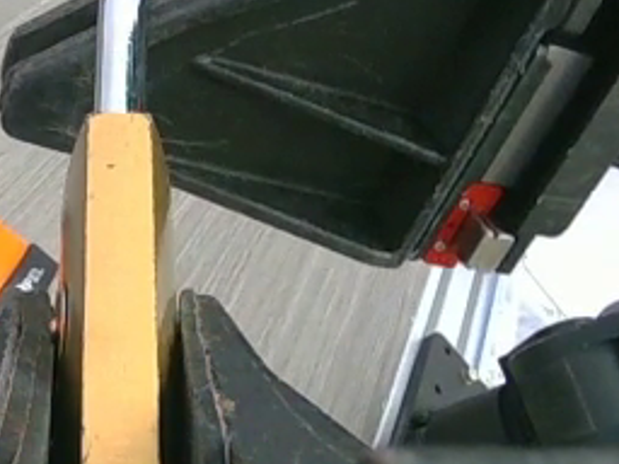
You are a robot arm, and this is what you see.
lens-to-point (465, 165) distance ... 18.3 centimetres
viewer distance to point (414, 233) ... 18.9 centimetres
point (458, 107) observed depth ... 18.0 centimetres
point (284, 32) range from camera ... 17.2 centimetres
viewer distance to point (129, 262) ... 11.0 centimetres
